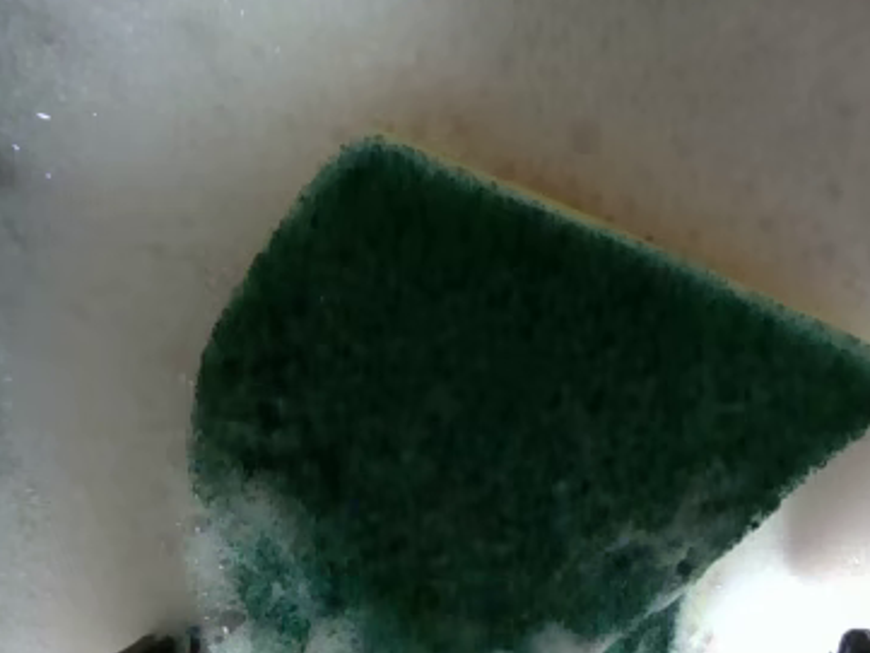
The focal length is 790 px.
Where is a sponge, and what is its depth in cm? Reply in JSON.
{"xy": [521, 408], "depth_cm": 8.3}
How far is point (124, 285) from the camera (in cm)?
7.8
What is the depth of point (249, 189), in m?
0.08
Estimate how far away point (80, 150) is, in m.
0.07
